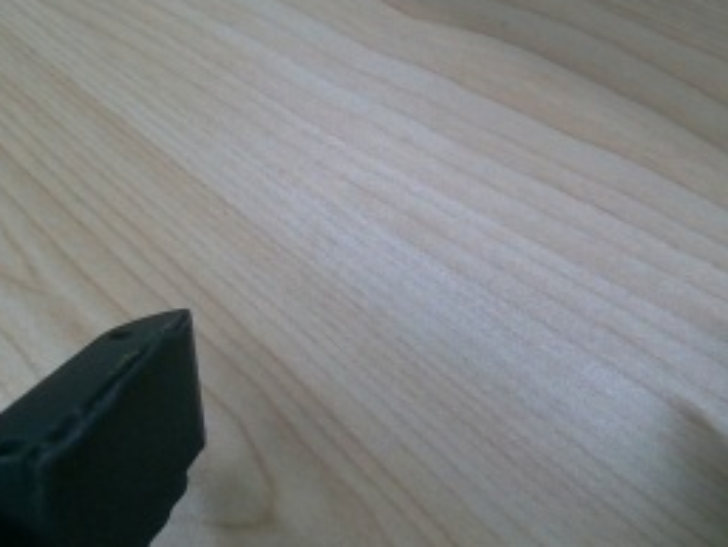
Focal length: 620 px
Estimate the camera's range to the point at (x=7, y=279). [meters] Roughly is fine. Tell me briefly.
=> The point at (x=7, y=279) appears at a camera distance of 0.13 m.
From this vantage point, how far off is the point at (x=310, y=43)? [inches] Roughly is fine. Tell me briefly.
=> The z-distance from the camera to the point at (x=310, y=43) is 6 in.
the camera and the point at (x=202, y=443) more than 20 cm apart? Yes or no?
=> No.
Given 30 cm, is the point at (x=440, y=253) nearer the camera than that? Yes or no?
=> Yes.
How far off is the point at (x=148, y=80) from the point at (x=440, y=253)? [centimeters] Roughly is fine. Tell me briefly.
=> The distance of the point at (x=440, y=253) from the point at (x=148, y=80) is about 9 cm.
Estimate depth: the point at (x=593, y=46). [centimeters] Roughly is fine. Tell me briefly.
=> In camera coordinates, the point at (x=593, y=46) has a depth of 15 cm.
